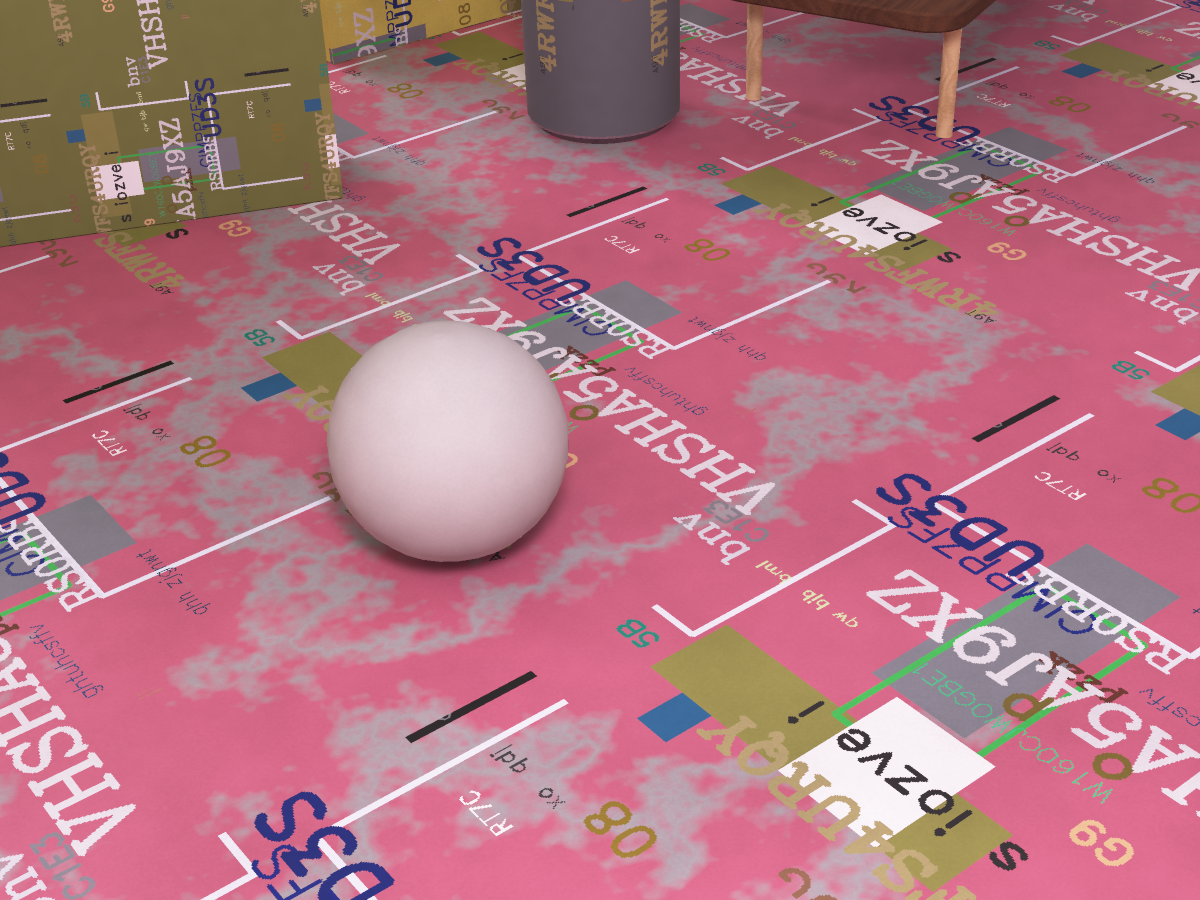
For the ball located at <447, 441> versus the surface at <359, 51>, the deeper object is the surface at <359, 51>.
Straight-line distance, the surface at <343, 86> to the ball located at <447, 441>: 386 millimeters.
Weighing the surface at <924, 31> against the surface at <1043, 799> for camera distance, the nearer is the surface at <1043, 799>.
Measured in 3D, the distance from the surface at <924, 31> to the surface at <359, 51> is 279 millimeters.
